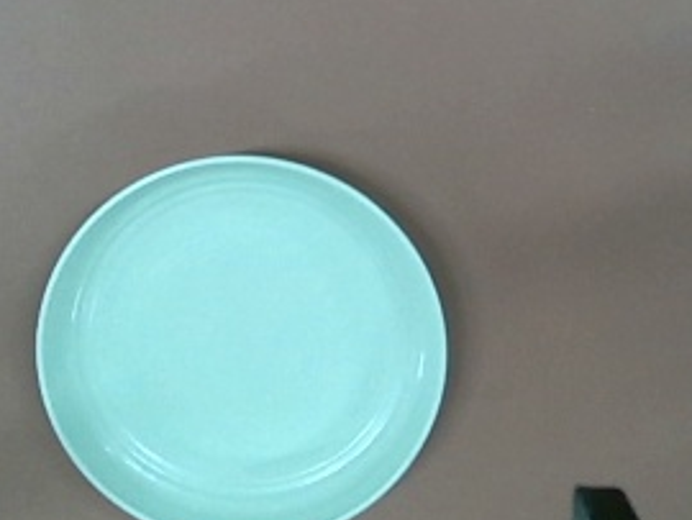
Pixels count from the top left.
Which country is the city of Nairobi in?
Kenya
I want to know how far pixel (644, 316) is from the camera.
50.7 cm
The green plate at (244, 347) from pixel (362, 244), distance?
8.0 cm
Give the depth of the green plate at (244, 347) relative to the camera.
51.0 cm
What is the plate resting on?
A plain brownish-grey surface
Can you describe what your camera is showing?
A round, glossy light turquoise plate sits on a plain brownish-grey surface, with a small black object poking in at the bottom right edge.
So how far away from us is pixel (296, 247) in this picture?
49.5 cm
